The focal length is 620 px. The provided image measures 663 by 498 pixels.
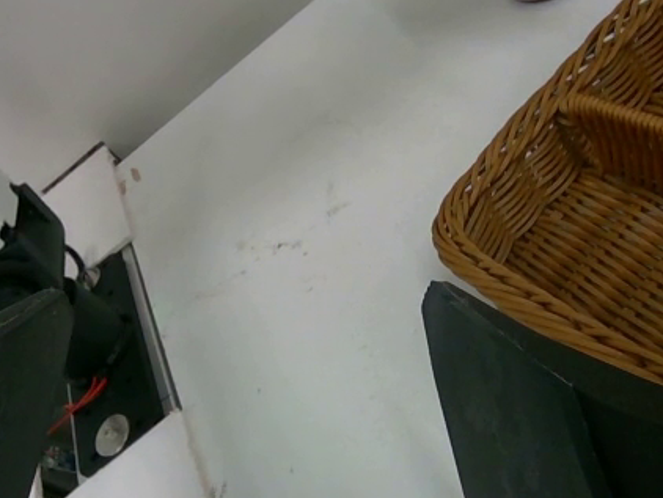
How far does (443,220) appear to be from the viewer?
0.306 metres

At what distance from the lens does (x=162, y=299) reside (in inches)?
18.93

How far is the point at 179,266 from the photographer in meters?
0.494

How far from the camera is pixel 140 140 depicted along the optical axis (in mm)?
712

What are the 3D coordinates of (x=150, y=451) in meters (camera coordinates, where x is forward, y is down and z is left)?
(0.396, 0.131, 0.118)

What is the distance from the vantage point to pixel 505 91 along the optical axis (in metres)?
0.429

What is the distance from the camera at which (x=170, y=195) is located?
56.1 centimetres

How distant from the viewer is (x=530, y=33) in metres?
0.449

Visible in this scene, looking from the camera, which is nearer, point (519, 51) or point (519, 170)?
point (519, 170)

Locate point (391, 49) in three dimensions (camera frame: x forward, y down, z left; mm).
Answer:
(522, -169, -50)

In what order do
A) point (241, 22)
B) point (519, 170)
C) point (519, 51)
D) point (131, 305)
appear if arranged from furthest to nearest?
point (241, 22) → point (131, 305) → point (519, 51) → point (519, 170)

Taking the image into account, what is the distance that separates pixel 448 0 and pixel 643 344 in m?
0.344

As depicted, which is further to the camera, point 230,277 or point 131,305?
point 131,305

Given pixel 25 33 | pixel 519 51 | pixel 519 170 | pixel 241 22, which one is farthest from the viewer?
pixel 241 22

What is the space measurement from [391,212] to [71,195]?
0.406 meters

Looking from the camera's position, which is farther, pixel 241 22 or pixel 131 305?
pixel 241 22

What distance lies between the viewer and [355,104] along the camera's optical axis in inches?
19.76

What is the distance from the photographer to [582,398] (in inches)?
3.25

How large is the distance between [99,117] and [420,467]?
1.766ft

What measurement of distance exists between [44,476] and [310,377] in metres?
0.219

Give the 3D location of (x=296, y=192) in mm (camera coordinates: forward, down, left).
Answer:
(475, -44, 28)

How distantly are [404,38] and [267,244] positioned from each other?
215mm

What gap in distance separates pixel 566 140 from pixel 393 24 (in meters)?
0.264
